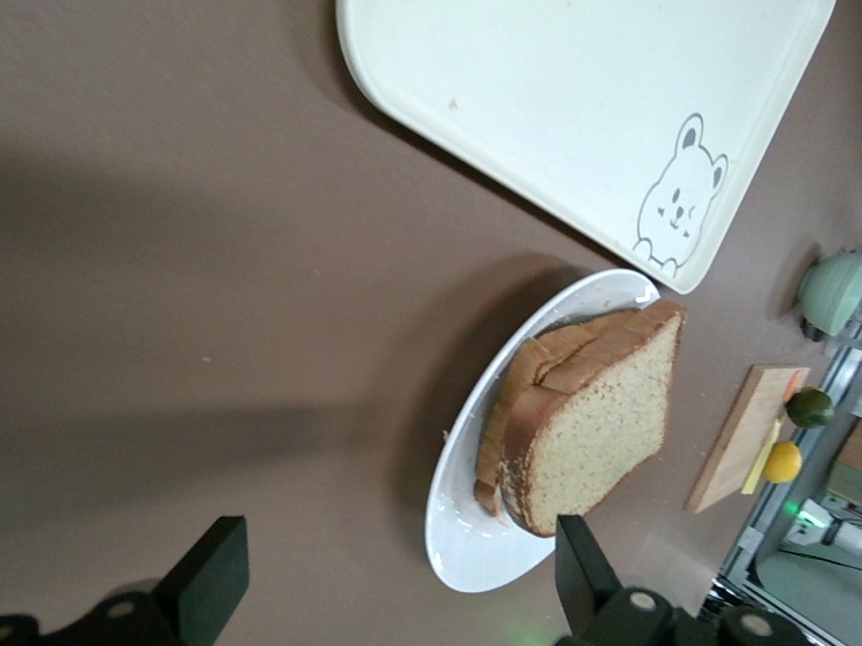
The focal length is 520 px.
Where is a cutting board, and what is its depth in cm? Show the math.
Location: (768, 386)
Edges: (713, 504), (781, 367)
Size in pixels = sqrt((781 - 713)^2 + (504 - 367)^2) = 153 px
Actual size ≈ 24.2 cm
Depth = focal length * actual size / size in pixels = 520 * 24.2 / 153 = 82.2 cm
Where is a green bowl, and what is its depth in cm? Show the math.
Location: (830, 288)
Edges: (829, 257), (829, 334)
Size in pixels = 334 - 257 = 77 px
Actual size ≈ 10.6 cm
Depth = focal length * actual size / size in pixels = 520 * 10.6 / 77 = 71.6 cm
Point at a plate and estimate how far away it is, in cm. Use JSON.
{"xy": [480, 552], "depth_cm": 34.6}
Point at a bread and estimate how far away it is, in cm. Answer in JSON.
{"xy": [582, 427], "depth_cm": 28.2}
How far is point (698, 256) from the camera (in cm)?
43.1
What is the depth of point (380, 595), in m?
0.313
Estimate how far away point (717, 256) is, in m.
0.472
